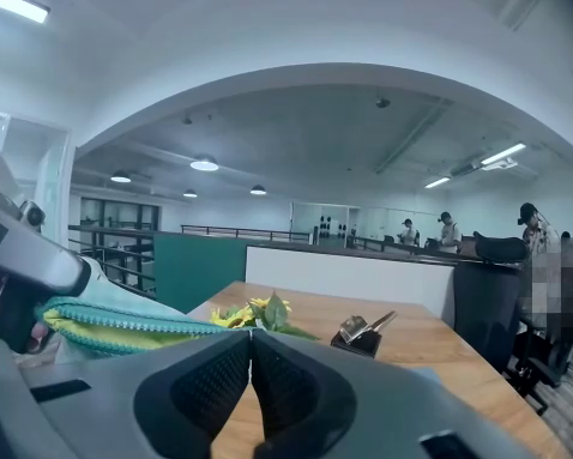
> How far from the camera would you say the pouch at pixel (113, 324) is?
0.060m
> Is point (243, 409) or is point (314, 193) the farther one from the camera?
Point (314, 193)
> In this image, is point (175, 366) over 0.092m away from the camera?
Nope
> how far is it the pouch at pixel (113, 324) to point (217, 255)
0.980m
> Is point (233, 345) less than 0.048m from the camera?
Nope
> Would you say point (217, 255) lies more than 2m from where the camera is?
Nope
